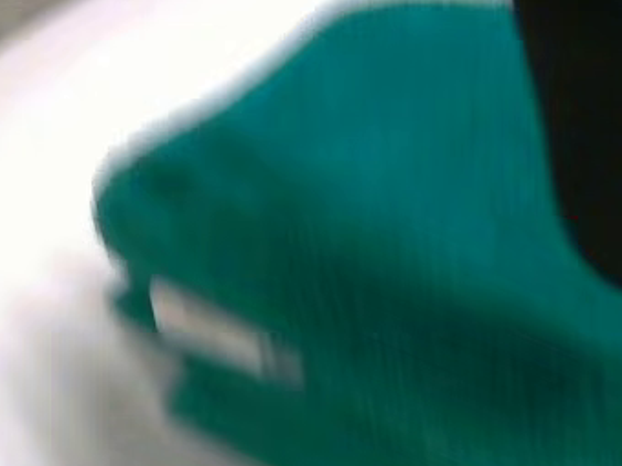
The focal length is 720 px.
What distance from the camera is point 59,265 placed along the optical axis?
298 millimetres

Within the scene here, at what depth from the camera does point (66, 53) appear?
1.711 ft

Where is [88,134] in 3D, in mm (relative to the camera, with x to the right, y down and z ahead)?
(-124, -55, 390)

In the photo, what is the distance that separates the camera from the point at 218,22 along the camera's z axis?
45.7cm

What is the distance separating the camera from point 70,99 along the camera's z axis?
17.40 inches

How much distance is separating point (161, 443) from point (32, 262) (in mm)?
132

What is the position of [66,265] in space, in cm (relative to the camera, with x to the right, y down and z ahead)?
(-10.3, 1.4, 29.6)

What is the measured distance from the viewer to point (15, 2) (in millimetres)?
618

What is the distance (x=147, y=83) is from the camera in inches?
16.44

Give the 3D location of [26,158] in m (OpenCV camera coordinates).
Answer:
(-0.162, -0.043, 0.393)

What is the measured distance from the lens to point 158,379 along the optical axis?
233mm

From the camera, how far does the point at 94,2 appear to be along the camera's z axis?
0.621m

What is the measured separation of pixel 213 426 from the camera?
216mm
